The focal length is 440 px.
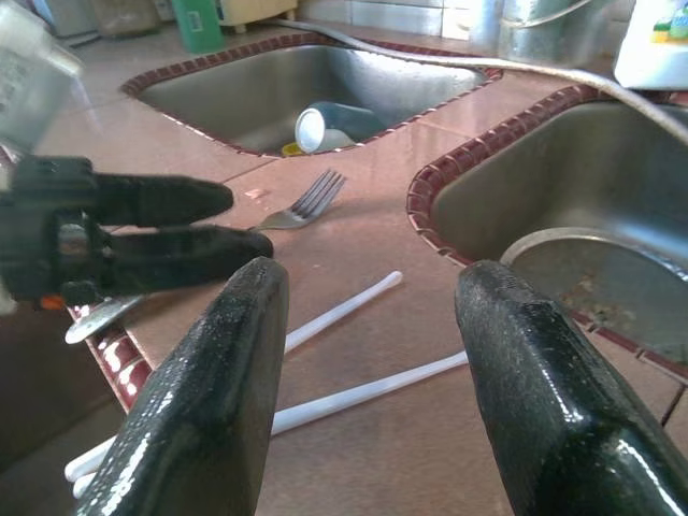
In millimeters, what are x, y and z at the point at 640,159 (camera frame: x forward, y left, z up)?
(422, -290, 92)

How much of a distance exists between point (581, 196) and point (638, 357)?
13.26 inches

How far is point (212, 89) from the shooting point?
66.1cm

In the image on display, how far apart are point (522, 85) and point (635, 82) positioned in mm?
97

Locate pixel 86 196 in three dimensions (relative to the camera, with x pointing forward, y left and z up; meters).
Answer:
(0.183, 0.110, 0.024)

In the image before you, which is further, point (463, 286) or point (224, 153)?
point (224, 153)

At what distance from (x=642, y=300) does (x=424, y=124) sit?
247 millimetres

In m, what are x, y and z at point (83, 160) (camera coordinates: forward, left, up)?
(0.191, 0.116, 0.041)

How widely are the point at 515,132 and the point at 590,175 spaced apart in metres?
0.141

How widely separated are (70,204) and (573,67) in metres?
0.454

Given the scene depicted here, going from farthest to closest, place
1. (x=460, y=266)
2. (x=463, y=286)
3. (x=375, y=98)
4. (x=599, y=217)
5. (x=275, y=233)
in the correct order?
1. (x=375, y=98)
2. (x=599, y=217)
3. (x=275, y=233)
4. (x=460, y=266)
5. (x=463, y=286)

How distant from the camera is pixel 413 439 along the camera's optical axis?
154 mm

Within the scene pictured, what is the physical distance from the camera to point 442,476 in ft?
0.469

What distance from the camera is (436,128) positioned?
1.219 feet

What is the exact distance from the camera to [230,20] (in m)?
0.710

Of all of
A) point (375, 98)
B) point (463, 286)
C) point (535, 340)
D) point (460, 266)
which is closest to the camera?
point (535, 340)

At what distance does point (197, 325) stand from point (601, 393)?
0.199 ft

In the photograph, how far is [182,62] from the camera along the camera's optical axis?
64.1cm

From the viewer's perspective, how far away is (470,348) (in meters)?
0.094

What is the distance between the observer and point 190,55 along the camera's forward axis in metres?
0.672

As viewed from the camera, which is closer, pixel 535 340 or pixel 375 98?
pixel 535 340

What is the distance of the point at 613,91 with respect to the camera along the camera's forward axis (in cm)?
40.5

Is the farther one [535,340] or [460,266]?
[460,266]
